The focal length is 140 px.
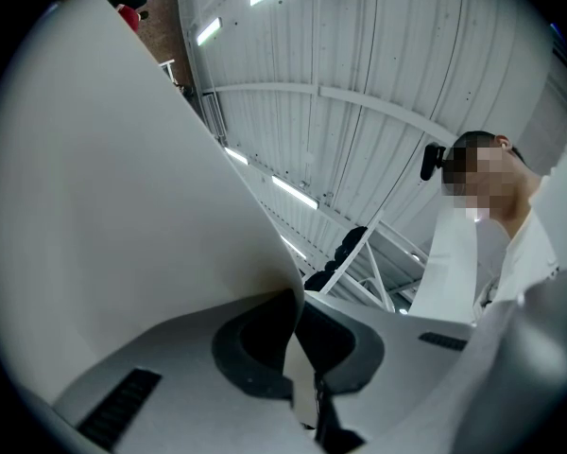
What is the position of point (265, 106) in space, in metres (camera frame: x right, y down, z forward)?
(-0.377, -2.290, 2.234)

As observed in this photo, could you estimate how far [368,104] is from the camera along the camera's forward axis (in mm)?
1157

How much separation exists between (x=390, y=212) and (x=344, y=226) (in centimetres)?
93.0

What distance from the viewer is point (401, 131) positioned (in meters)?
1.11

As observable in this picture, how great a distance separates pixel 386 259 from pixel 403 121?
1.47m

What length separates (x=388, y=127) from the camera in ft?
3.87

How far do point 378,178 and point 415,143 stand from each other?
68.9cm

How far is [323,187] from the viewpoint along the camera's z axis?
2.65 meters

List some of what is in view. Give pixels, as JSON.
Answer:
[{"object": "tablecloth", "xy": [129, 218]}]

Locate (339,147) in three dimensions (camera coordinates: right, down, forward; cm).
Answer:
(81.6, -117.6, 184.2)

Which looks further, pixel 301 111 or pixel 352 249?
pixel 301 111

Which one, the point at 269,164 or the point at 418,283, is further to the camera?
the point at 269,164

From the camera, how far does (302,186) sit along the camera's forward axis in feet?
10.06

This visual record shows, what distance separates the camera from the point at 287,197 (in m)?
3.75

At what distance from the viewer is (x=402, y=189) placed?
4.993 feet

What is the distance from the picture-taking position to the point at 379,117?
1184mm

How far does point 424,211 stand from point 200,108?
19.466ft

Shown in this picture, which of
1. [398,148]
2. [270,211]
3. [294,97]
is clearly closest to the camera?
[398,148]
